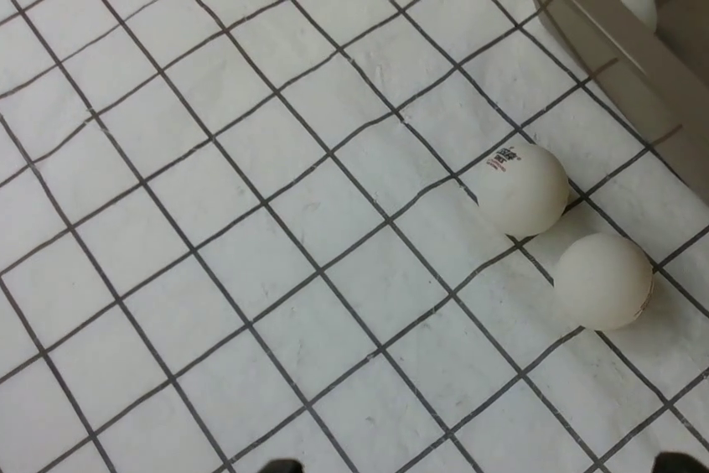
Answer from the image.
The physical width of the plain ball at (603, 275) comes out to 38 millimeters.
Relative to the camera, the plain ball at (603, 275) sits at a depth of 300 millimeters.
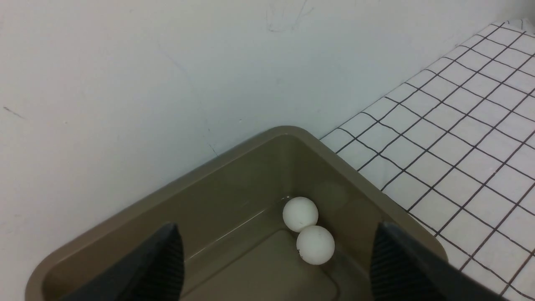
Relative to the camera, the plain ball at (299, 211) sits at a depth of 410 millimeters.
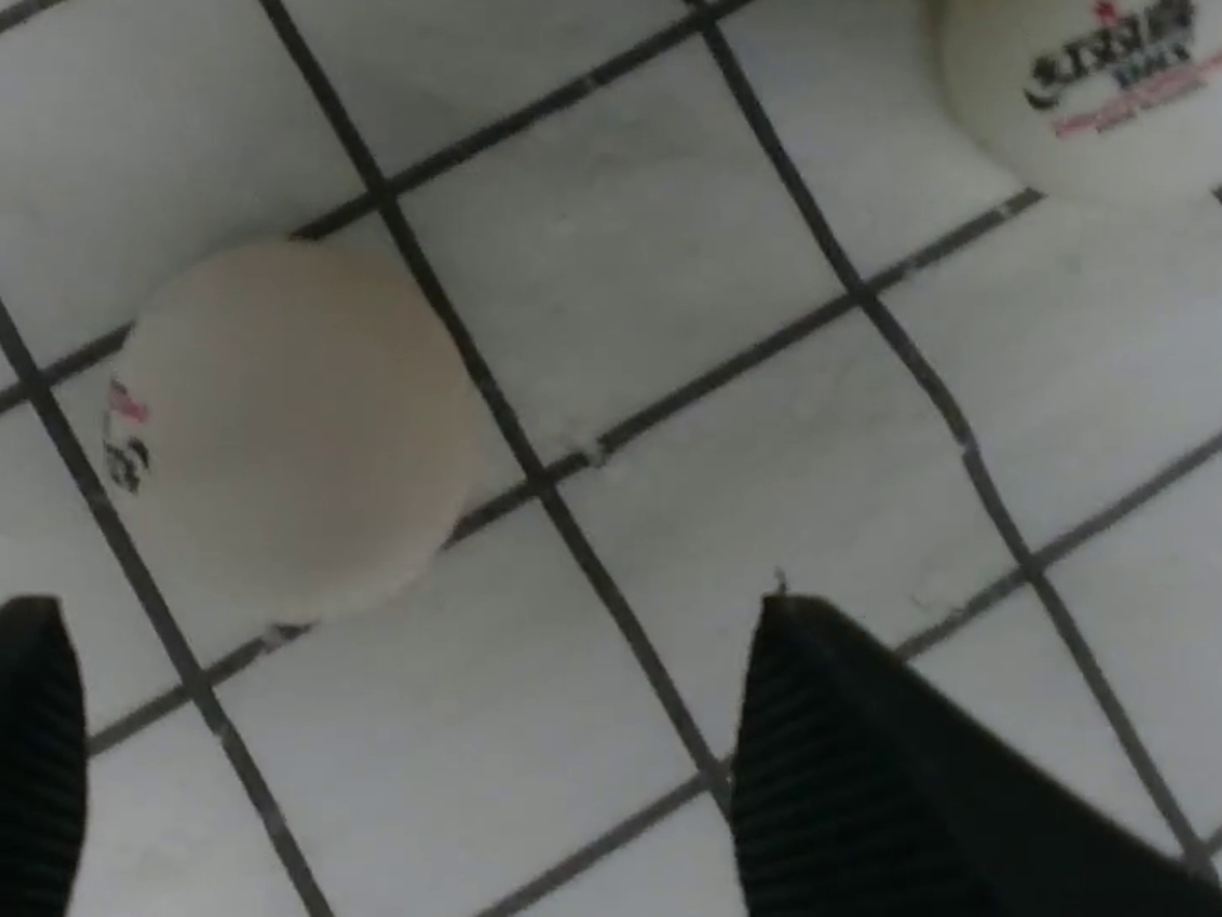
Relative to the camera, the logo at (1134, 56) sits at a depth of 165 millimeters.
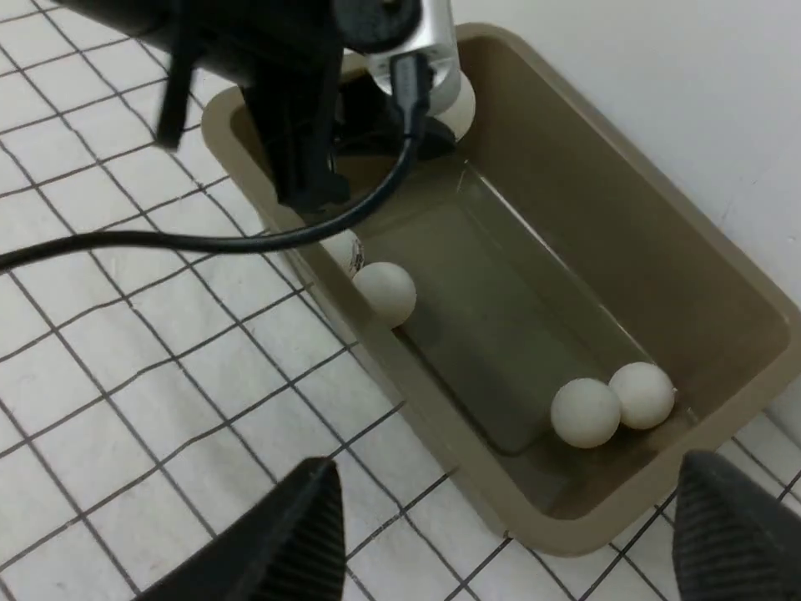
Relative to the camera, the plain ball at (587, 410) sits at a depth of 423 millimeters.
